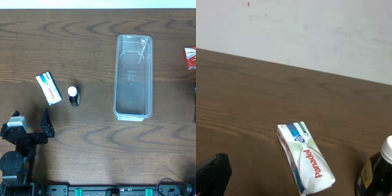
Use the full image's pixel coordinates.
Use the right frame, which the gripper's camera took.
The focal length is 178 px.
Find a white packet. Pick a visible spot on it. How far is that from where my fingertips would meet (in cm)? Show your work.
Where the fingertips would meet: at (309, 161), depth ~ 9.5 cm
White packet: at (304, 158), depth ~ 26.3 cm
Forward = object depth - fingertip depth = 26.3 - 9.5 = 16.8 cm
Right of the fingertips ~ -0.8 cm
Down from the fingertips ~ 5.6 cm
Total distance = sqrt(forward**2 + right**2 + down**2) = sqrt(16.8**2 + (-0.8)**2 + 5.6**2) = 17.7 cm
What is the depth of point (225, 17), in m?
0.540
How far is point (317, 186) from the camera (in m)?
0.242
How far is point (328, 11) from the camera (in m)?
0.518
